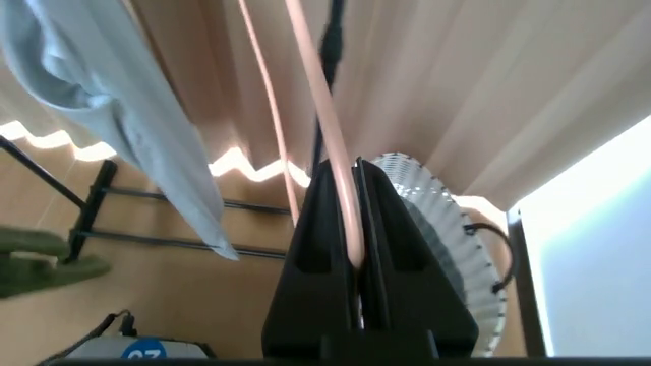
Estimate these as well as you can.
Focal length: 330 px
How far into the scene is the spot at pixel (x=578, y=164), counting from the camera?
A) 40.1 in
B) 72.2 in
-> A
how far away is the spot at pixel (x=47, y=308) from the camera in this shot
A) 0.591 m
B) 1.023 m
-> B
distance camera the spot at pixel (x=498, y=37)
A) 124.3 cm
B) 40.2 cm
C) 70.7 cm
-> C
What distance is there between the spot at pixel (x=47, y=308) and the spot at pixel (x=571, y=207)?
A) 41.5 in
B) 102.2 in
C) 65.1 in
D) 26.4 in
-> C
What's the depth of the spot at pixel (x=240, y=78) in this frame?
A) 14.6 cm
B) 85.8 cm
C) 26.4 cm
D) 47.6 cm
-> B
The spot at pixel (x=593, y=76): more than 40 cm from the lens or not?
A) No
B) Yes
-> B
